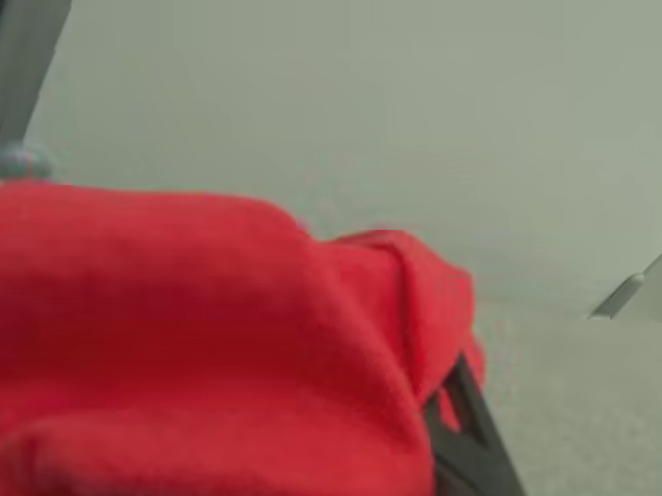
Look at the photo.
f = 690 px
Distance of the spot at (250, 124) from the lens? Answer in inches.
23.9

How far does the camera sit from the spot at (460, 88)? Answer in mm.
666

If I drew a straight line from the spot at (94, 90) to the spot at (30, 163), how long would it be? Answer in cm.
7.3

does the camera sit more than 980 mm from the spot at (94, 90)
nope

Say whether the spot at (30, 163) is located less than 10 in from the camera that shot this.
nope

